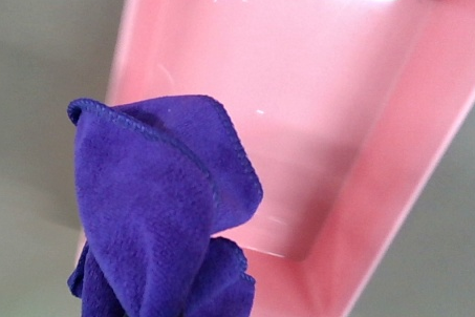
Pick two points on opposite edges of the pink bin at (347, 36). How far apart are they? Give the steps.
True size ≈ 24.8 cm
Opposite edges: (113, 69), (443, 149)
Size in the image = √((443 - 113)² + (149 - 69)²) = 340 px
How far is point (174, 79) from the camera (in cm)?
38.2
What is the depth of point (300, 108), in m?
0.386
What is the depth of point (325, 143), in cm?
40.0
